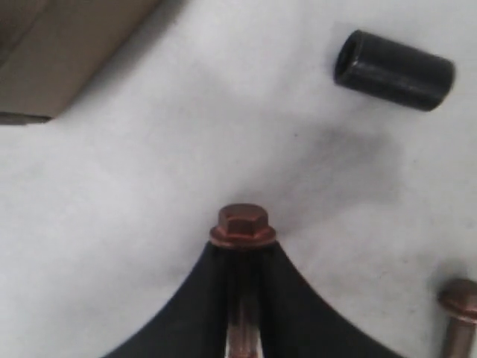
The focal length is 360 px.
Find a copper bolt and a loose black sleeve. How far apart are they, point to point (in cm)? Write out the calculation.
Copper bolt: pixel (243, 226), depth ≈ 11.3 cm
Loose black sleeve: pixel (394, 59), depth ≈ 12.1 cm
Gap in the image plane ≈ 7.3 cm
Depth gap = 12.1 - 11.3 = 0.8 cm
Total distance = √(gap in the image plane² + depth gap²) = √(7.3² + 0.8²) = 7.3 cm
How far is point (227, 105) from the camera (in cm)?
13.3
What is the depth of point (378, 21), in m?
0.136
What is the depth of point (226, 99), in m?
0.133
